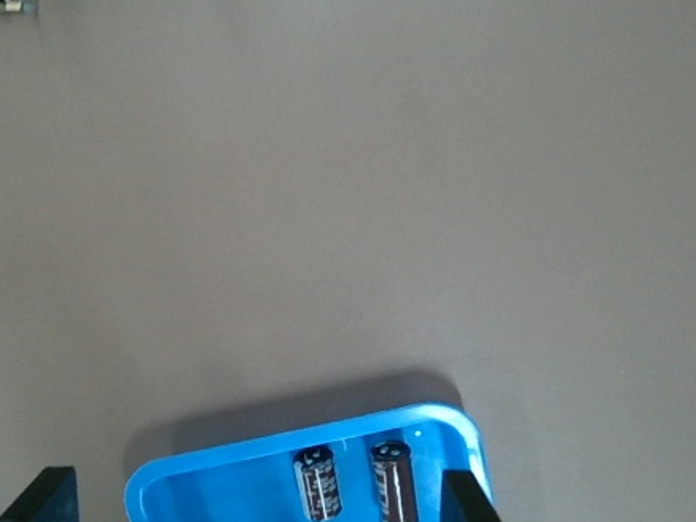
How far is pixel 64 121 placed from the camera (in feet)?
1.333

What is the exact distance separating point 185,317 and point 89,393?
98mm

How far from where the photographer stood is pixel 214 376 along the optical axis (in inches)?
17.83

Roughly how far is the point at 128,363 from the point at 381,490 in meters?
0.210

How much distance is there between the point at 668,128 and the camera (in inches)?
16.83

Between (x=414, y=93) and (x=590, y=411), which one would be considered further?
(x=590, y=411)

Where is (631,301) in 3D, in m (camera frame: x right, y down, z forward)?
(0.200, 0.029, 0.454)

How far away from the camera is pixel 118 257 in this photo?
42.9 centimetres

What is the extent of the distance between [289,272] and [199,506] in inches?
8.01

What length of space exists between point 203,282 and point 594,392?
299 millimetres

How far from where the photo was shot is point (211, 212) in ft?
1.396

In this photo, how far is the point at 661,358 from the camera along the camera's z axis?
0.465 metres

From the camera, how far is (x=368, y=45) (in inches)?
15.98

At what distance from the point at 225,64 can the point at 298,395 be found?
241mm

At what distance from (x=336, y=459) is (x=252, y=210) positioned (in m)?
0.200

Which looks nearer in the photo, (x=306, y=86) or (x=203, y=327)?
(x=306, y=86)

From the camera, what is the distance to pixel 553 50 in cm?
41.2

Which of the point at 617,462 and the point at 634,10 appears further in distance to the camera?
the point at 617,462

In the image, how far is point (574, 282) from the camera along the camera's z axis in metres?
0.449

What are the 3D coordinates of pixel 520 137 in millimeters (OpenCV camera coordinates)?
(114, -83, 424)

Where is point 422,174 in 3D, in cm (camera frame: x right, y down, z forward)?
(5.0, -5.9, 42.7)
